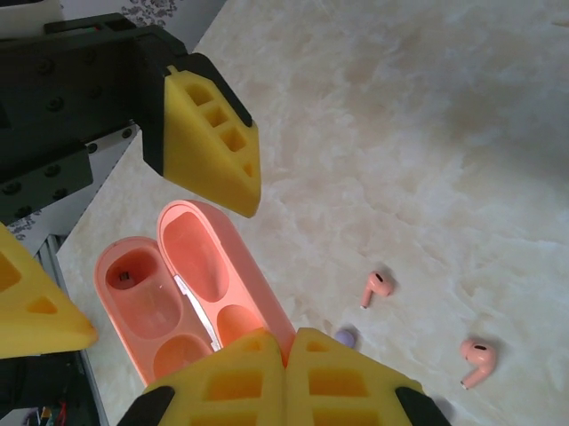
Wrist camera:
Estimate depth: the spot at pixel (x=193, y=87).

about 0.141 m

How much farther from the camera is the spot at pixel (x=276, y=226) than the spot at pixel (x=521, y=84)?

about 0.093 m

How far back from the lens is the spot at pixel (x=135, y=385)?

about 0.409 m

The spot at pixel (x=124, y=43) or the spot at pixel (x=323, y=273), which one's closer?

the spot at pixel (x=124, y=43)

